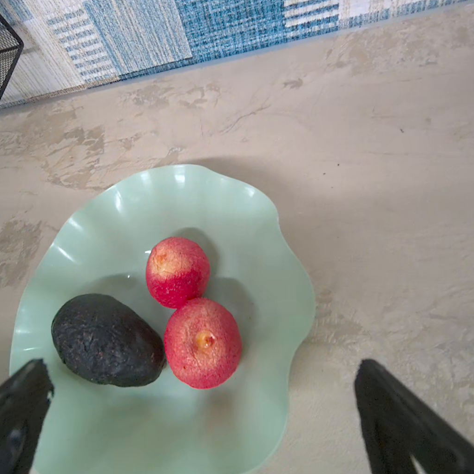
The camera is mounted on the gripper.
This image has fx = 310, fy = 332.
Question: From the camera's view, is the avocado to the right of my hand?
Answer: no

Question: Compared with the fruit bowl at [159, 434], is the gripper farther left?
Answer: no

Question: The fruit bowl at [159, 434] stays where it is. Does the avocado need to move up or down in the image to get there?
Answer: down

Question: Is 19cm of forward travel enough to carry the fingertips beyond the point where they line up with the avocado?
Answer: yes

